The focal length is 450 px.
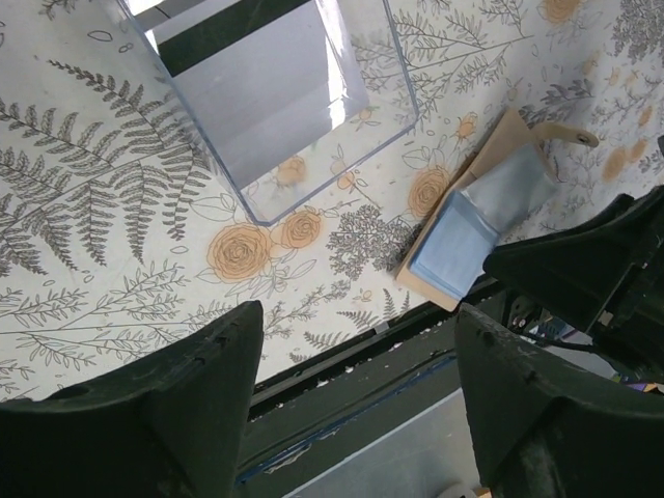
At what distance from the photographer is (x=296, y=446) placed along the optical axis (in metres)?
0.389

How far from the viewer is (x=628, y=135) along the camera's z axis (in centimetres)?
44.1

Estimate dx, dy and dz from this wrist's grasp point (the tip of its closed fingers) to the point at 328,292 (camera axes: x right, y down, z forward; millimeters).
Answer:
(-10, 11, 178)

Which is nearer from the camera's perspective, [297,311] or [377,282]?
[297,311]

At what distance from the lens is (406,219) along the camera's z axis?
33.3 cm

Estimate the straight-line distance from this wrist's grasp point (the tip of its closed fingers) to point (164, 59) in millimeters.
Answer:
124

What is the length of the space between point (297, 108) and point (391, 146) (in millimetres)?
96

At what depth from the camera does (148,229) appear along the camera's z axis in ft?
0.787

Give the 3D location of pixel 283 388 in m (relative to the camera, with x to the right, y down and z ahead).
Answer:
(-0.038, 0.110, 0.353)

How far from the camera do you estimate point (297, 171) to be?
0.268 meters

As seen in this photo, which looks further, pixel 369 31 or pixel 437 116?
pixel 437 116

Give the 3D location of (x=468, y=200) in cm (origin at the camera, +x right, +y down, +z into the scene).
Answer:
(10.8, -3.8, 34.5)

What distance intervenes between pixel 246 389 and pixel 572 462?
90 millimetres

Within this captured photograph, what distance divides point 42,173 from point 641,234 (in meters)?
0.325

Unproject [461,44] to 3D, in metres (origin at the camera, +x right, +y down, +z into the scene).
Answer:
(0.084, -0.133, 0.284)

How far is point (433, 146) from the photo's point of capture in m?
0.312

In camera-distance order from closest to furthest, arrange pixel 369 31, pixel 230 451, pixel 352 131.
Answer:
1. pixel 230 451
2. pixel 369 31
3. pixel 352 131

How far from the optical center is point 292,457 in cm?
38.9

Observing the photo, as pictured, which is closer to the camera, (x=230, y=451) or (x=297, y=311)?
(x=230, y=451)

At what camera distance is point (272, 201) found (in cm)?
26.9

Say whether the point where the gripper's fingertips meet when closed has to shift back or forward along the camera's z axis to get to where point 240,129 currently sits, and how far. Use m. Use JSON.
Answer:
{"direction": "forward", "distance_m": 0.059}

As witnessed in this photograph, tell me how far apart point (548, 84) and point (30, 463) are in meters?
0.389

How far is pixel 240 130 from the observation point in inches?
8.21

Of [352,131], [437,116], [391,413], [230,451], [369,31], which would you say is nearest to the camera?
[230,451]

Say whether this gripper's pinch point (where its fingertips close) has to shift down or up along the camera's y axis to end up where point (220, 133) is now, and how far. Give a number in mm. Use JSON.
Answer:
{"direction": "up", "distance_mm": 72}

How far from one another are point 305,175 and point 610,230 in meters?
0.195

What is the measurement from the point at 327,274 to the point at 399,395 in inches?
7.38
